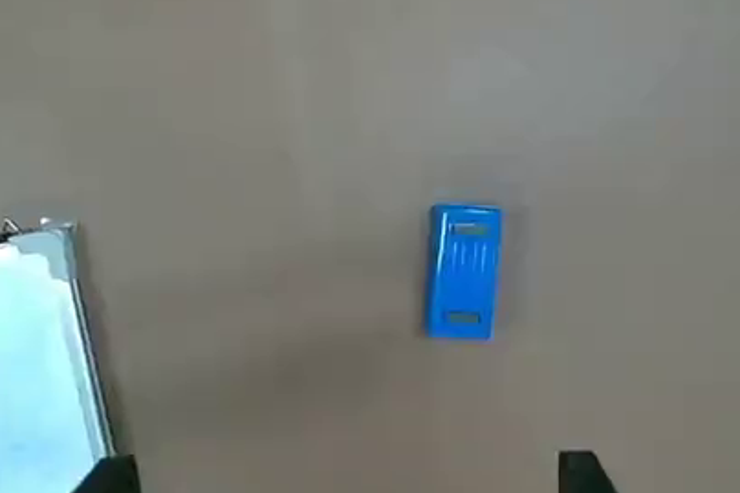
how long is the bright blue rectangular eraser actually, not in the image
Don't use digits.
eleven centimetres

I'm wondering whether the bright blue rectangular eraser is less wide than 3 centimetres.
no

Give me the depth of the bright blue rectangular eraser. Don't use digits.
fifty-six centimetres

